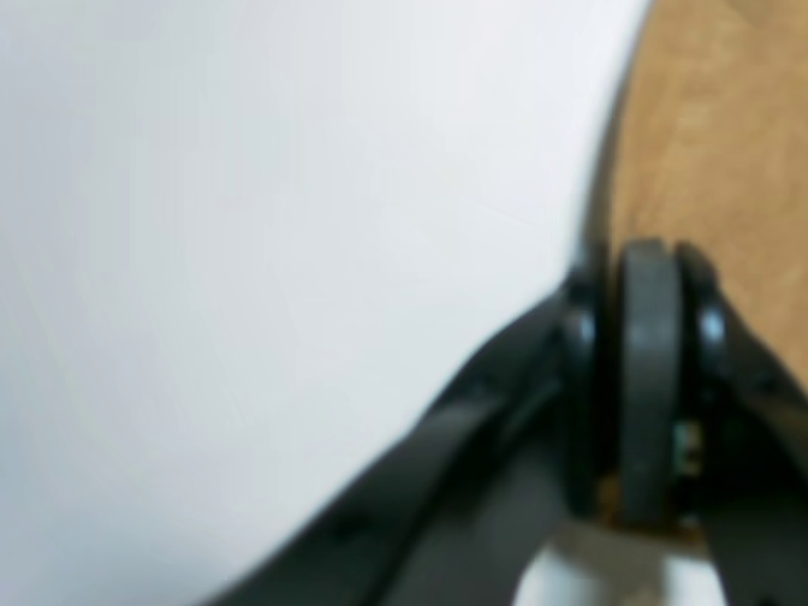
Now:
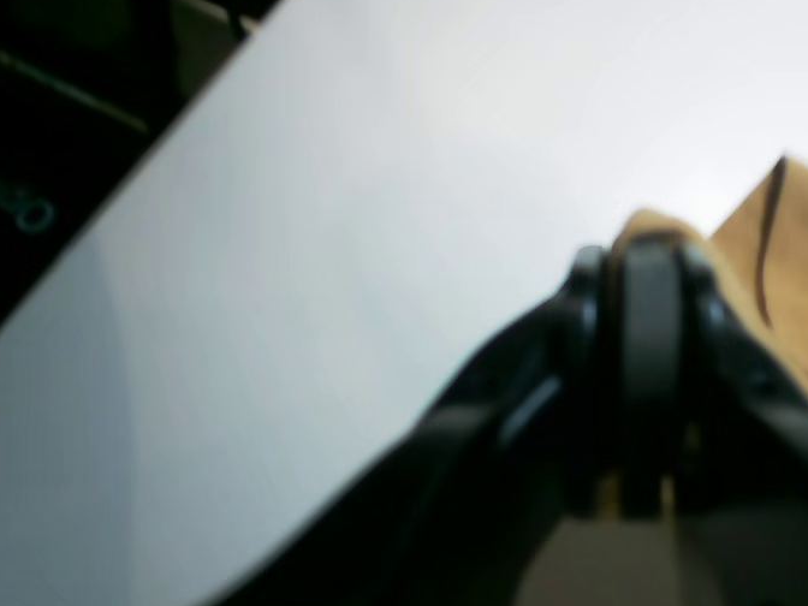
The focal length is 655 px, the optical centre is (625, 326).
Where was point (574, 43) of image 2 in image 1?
out of view
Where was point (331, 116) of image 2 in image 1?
out of view
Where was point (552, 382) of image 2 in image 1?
on the gripper
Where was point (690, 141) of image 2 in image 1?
out of view
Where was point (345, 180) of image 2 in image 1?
out of view
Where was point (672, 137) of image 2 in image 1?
out of view
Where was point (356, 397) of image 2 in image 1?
out of view
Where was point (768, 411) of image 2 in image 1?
on the gripper
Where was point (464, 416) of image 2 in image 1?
on the gripper
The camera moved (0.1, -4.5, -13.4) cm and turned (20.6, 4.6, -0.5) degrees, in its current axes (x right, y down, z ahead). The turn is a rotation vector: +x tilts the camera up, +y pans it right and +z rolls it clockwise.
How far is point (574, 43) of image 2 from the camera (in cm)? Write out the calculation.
Same point in image 1: out of view, so can't triangulate
Depth by eye ≈ 31.8 cm
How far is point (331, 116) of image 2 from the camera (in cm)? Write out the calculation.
Same point in image 1: out of view, so can't triangulate
Depth by eye ≈ 29.6 cm
